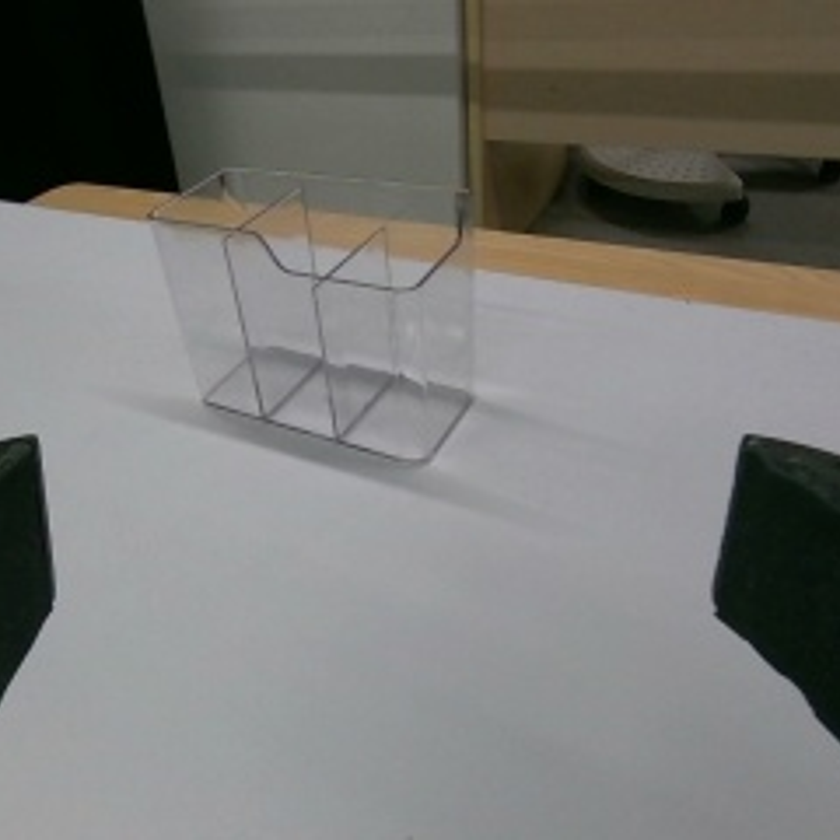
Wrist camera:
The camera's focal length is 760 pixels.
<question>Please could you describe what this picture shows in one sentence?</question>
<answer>A clear plastic organizer with three compartments stands on a white-covered wooden table, with two dark gripper fingers at the sides of the view.</answer>
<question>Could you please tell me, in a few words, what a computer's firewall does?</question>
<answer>Filters network traffic</answer>
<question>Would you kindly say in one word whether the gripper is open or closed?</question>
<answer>Open</answer>
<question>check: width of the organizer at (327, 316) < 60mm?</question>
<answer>no</answer>
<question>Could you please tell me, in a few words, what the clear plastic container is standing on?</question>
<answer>A white surface on the table</answer>
